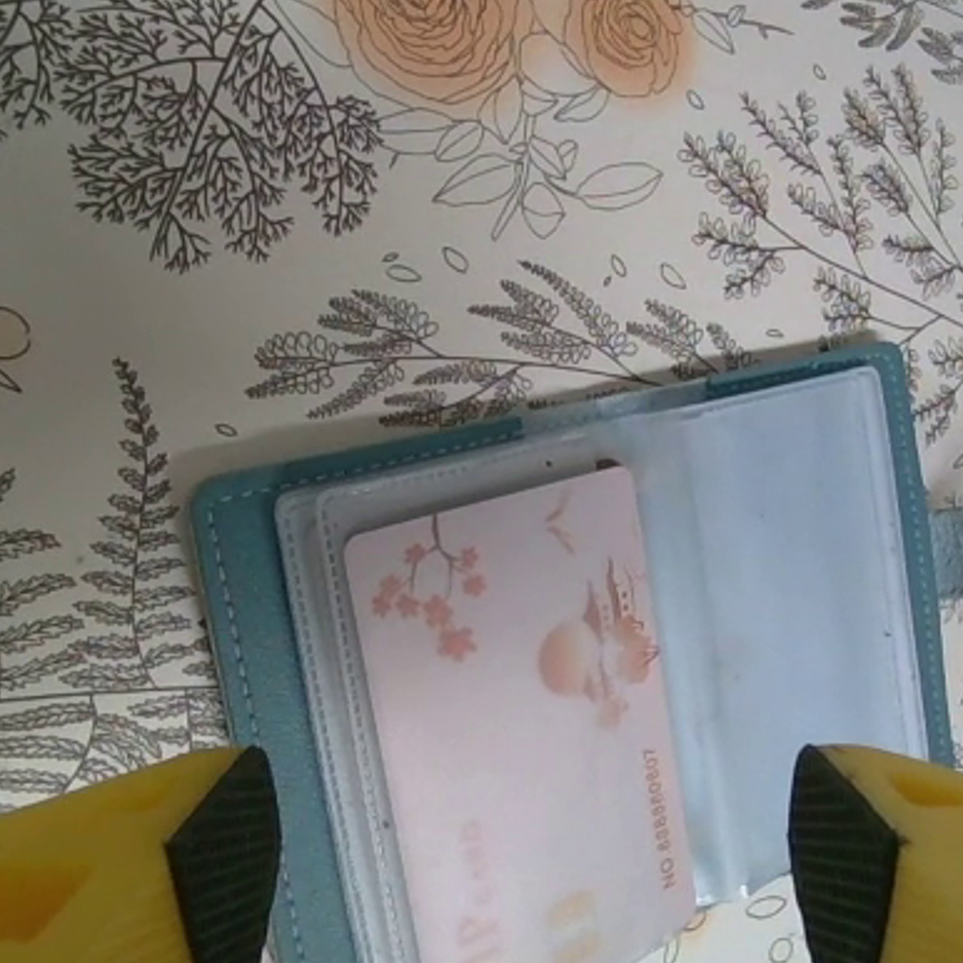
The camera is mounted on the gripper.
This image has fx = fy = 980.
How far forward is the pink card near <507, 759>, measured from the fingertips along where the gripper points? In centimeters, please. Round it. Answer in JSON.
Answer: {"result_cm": 5}
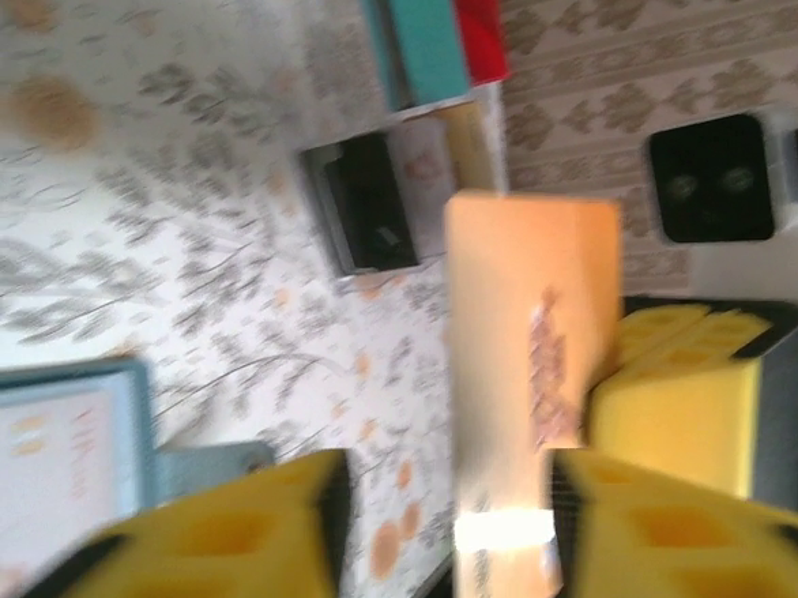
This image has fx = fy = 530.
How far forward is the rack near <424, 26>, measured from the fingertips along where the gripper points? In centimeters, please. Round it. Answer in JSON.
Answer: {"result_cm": 29}
